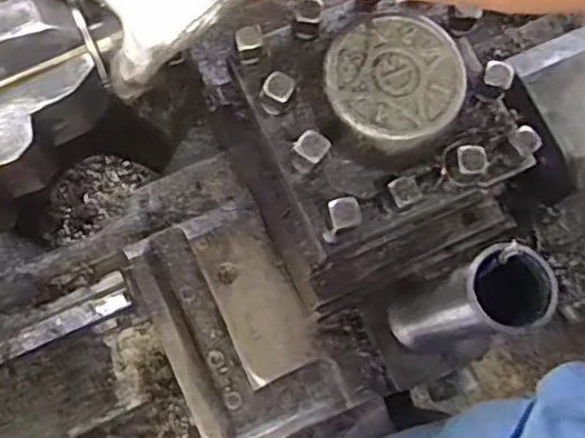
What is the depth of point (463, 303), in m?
0.454
